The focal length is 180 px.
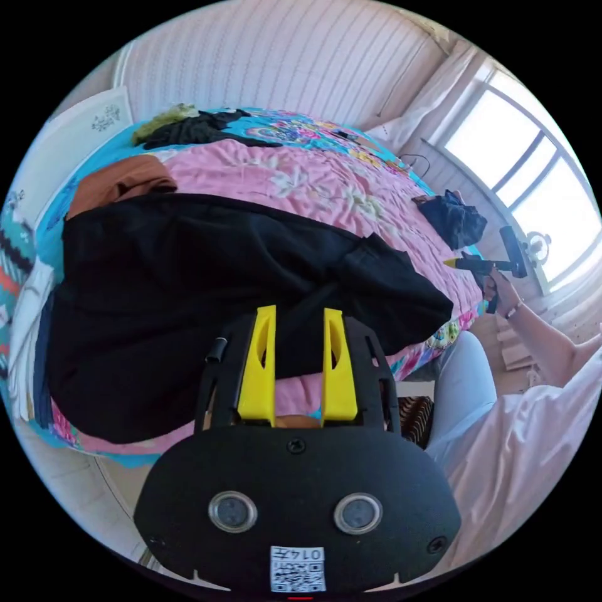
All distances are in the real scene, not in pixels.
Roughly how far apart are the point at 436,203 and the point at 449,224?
120 millimetres

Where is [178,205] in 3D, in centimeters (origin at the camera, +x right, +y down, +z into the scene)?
(-23.9, -19.6, 25.7)

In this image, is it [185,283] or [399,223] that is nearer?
[185,283]

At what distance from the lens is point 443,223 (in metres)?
0.60

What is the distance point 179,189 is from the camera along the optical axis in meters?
0.32

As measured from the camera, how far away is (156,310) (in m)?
0.20

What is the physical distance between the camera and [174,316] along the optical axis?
206mm

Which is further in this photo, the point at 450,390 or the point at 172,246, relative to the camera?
the point at 450,390

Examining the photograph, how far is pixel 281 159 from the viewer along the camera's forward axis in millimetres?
472

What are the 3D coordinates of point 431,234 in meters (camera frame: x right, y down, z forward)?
(0.538, -0.301, 0.587)

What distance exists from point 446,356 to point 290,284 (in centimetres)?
54.3

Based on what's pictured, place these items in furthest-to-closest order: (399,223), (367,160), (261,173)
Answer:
(367,160)
(399,223)
(261,173)

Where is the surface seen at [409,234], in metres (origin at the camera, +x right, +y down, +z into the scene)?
(0.360, -0.244, 0.508)

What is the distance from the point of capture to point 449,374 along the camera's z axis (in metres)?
0.39

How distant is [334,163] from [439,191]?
5.413ft

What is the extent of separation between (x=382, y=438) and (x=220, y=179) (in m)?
0.55

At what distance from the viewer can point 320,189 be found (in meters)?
0.48

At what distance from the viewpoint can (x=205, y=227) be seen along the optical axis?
0.23 meters

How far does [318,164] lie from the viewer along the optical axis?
21.21 inches

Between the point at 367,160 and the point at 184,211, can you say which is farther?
the point at 367,160

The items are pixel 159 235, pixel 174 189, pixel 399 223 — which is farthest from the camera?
pixel 399 223

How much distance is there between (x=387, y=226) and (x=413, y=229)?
15.4 centimetres

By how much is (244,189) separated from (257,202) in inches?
2.28
